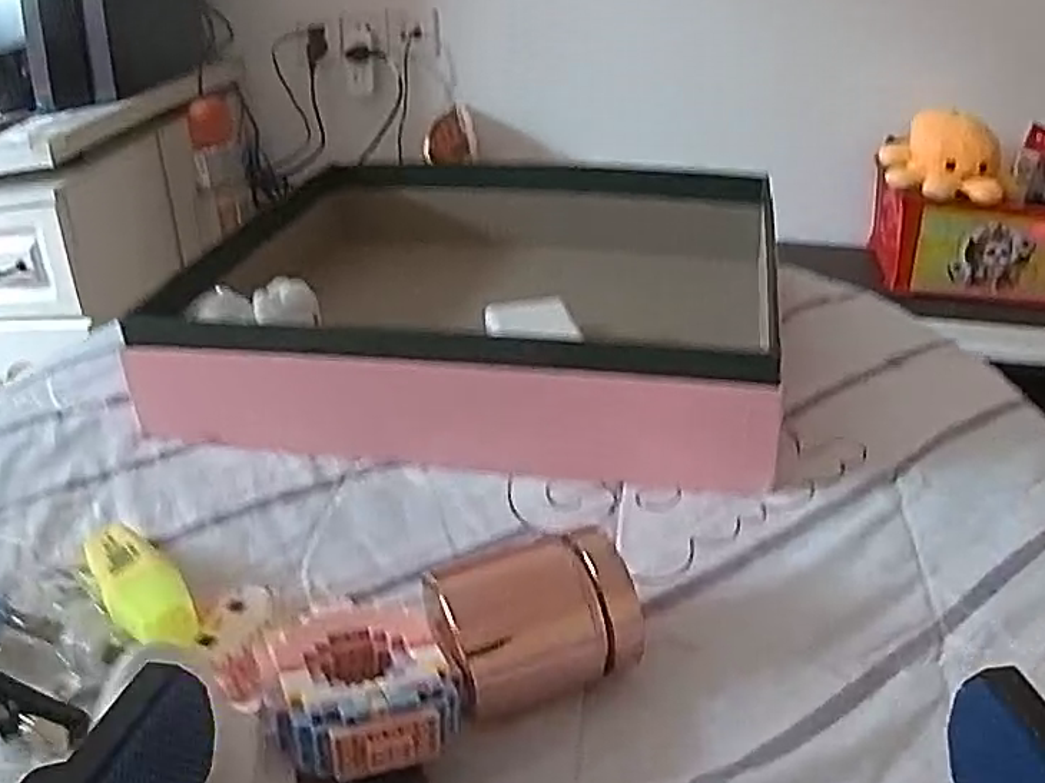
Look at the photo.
[request] Seen through the front of a slide of this image, which side holds the box at (936, 248), right or left? Return JSON.
[reply] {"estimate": "right"}
[request] Is the left half of the image free of the box at (936, 248)? Return JSON.
[reply] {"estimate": "yes"}
